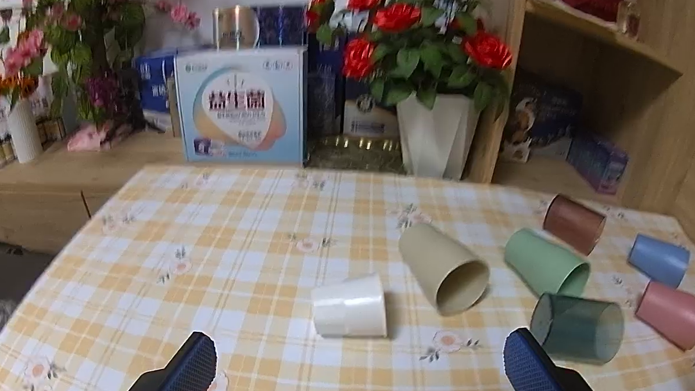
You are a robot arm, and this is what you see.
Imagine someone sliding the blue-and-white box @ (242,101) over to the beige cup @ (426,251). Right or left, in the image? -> Right
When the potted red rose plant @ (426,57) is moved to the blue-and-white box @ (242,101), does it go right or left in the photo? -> Left
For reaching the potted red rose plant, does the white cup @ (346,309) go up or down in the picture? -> Up
